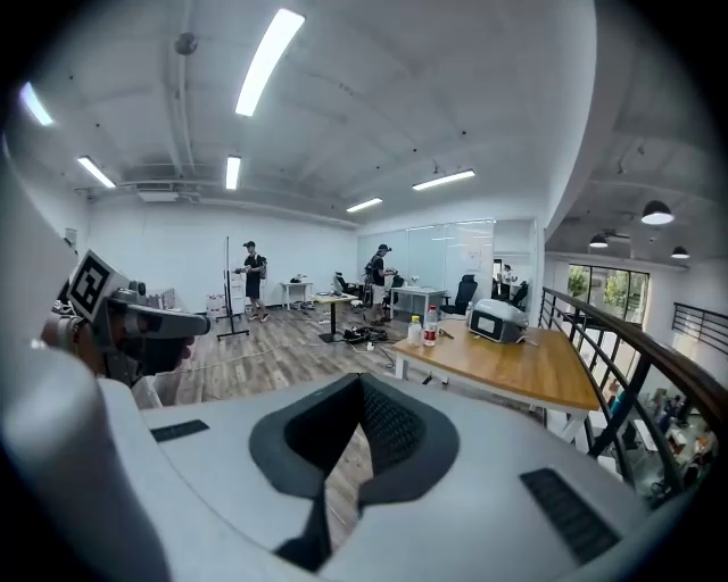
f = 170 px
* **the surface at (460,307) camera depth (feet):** 10.9
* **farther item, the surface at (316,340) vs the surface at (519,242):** surface at (519,242)
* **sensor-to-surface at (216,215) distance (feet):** 11.6
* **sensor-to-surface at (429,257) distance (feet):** 14.1
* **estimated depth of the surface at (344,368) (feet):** 6.5
